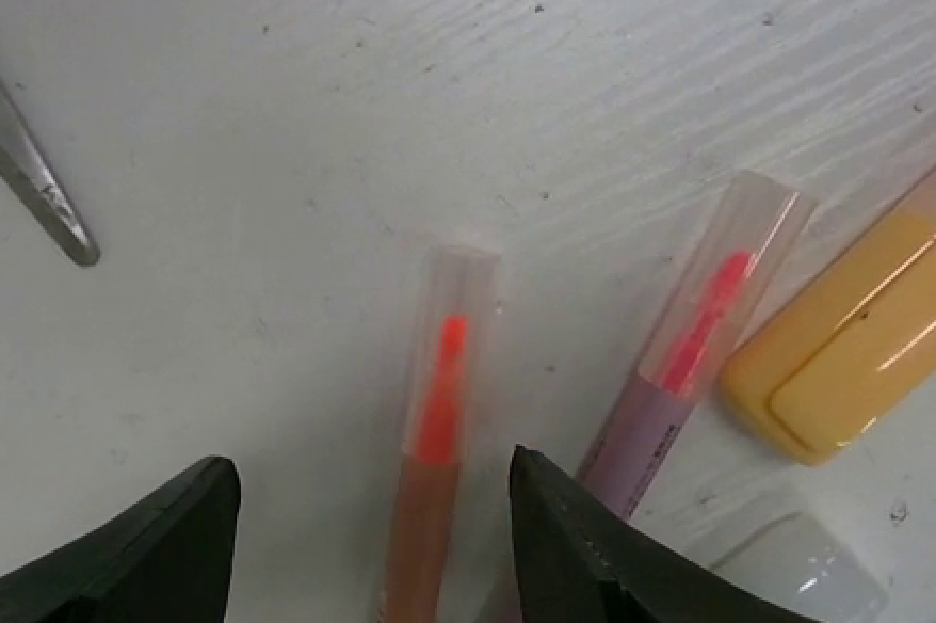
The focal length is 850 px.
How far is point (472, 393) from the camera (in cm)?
15.7
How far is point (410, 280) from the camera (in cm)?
15.4
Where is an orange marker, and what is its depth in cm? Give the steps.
Location: (463, 272)
Opposite edges: (391, 527), (448, 537)
Size in the image = sqrt((448 - 391)**2 + (537 - 527)**2) = 58 px
Physical size ~ 1.1 cm
Depth = focal length * physical size / size in the image = 850 * 1.1 / 58 = 16.1 cm
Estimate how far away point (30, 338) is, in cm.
16.8
